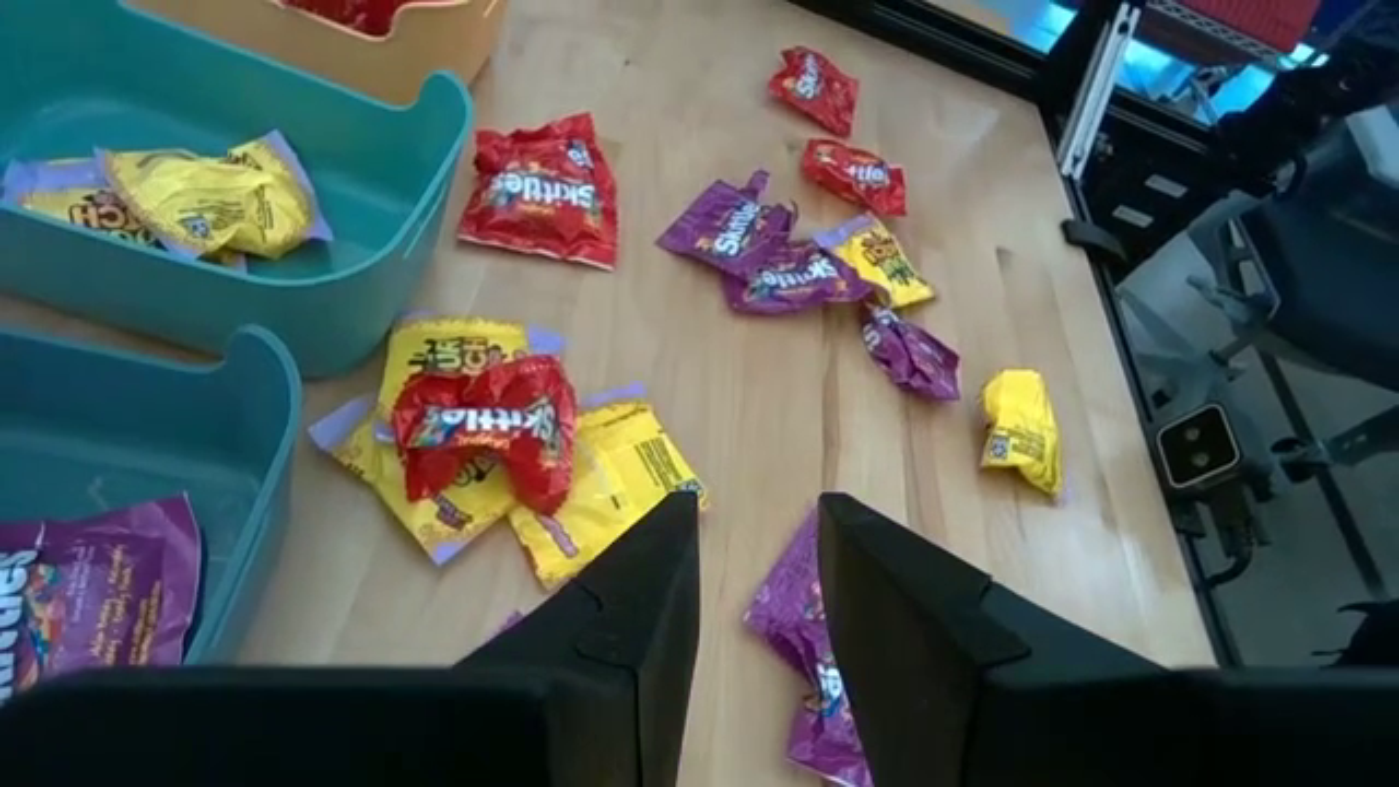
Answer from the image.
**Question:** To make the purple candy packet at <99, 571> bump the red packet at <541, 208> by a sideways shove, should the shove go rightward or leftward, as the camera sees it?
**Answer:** rightward

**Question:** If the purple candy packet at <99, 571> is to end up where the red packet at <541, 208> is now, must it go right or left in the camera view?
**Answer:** right

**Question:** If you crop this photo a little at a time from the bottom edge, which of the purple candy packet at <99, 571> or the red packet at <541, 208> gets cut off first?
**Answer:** the purple candy packet

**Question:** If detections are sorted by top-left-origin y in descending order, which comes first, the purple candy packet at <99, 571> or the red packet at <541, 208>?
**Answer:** the purple candy packet

